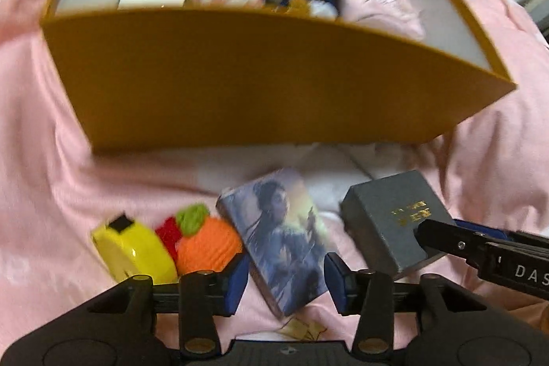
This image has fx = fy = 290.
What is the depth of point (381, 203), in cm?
20.3
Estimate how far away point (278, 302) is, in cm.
17.5
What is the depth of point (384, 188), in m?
0.21
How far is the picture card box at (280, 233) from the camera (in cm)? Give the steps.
Physical span ≈ 8.8 cm
Opposite edges: (253, 180), (313, 299)
Apparent span = √((313 - 253)² + (299 - 180)²) = 133 px
Distance from the camera = focal length · physical span / apparent span = 290 · 8.8 / 133 = 19.2 cm
